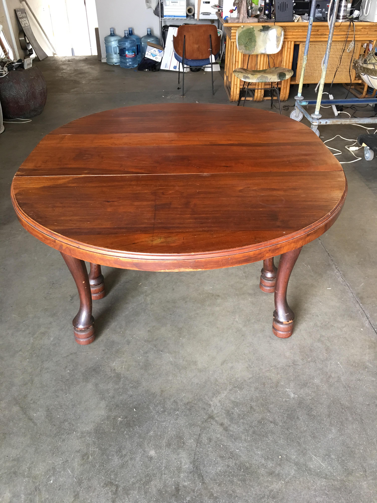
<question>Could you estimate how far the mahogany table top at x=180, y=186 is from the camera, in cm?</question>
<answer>265.3</answer>
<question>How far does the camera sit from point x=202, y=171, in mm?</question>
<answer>2732</answer>
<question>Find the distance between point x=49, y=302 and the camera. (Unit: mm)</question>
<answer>3078</answer>
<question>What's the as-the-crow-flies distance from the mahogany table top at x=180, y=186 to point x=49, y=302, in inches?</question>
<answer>39.8</answer>
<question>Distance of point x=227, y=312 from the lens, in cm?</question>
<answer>302.3</answer>
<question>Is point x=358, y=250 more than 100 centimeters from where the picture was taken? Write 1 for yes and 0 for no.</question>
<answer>1</answer>
